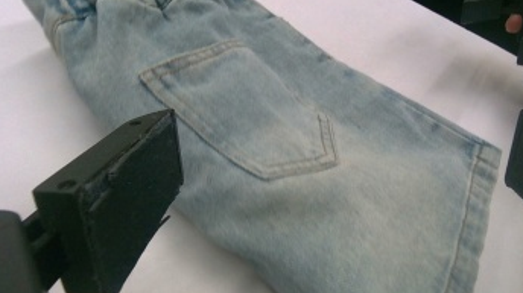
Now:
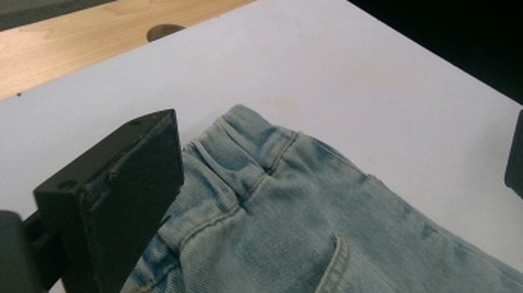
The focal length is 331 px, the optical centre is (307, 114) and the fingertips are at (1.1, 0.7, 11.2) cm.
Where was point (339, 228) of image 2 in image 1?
[245, 44]
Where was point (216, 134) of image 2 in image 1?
out of view
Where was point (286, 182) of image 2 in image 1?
[199, 0]
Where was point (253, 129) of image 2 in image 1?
out of view
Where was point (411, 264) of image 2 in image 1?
[304, 76]
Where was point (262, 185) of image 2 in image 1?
out of view
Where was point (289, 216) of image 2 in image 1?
[197, 18]
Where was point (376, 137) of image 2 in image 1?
[302, 19]
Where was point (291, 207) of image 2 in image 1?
[201, 16]
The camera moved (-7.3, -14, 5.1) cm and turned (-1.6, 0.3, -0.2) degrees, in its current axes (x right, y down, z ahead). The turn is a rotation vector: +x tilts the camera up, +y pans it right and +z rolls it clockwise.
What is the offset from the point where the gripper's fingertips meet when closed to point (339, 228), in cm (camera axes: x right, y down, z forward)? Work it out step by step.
Same point in image 1: (245, 44)
Lens distortion: small
With the camera's turn undone = (245, 44) rotated by (1.6, -0.3, 0.2) degrees = (243, 34)
Disparity in y = 34 - 228 = -194 px
Pixels from centre = 34 - 114 = -80 px
Depth = (focal length · move down - pixels from centre · move ahead) / disparity = (331 · (-14) - (-80) · 5.1) / (-194) = (-4634 - (-408)) / (-194) = -4226 / (-194) = 21.8 cm
Right of the camera = (x - centre x) · depth / focal length = (339 - 307) · 21.8 / 331 = 2.1 cm
Down from the camera = (y - centre y) · depth / focal length = (228 - 114) · 21.8 / 331 = 7.5 cm
From the fingertips = (right, down, depth) - fingertips = (2.1, 7.5, 21.8) - (1.1, 0.7, 11.2) = (1.0, 6.8, 10.6) cm
Between the fingers? no
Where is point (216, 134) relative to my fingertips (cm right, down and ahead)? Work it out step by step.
Same point in image 1: out of view, so can't triangulate
Depth by eye ≈ 20.2 cm
Right of the camera = (x - centre x) · depth / focal length = (216 - 307) · 20.2 / 331 = -5.6 cm
Down from the camera = (y - centre y) · depth / focal length = (134 - 114) · 20.2 / 331 = 1.2 cm
From the fingertips = (right, down, depth) - fingertips = (-5.6, 1.2, 20.2) - (1.1, 0.7, 11.2) = (-6.7, 0.5, 9.0) cm
Between the fingers? no
